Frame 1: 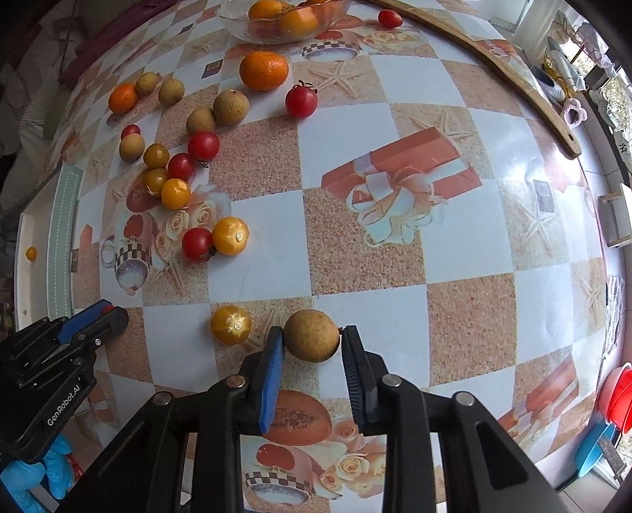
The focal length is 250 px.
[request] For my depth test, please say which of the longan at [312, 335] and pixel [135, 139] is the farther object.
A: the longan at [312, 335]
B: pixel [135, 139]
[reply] B
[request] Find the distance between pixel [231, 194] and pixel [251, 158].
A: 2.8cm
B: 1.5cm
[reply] A
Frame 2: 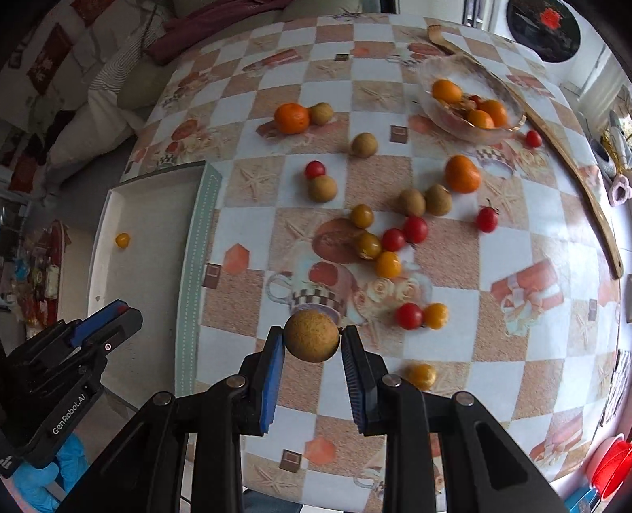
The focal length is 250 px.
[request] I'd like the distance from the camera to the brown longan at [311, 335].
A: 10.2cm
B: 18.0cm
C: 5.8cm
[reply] A
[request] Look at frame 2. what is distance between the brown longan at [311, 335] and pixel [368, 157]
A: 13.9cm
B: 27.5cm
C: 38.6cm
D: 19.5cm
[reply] D
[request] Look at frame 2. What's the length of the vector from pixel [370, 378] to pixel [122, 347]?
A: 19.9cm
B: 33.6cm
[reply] B
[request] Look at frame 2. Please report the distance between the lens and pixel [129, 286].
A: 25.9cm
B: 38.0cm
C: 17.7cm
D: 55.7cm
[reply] A
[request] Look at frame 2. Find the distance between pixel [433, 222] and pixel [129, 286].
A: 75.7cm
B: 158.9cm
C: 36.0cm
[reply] C
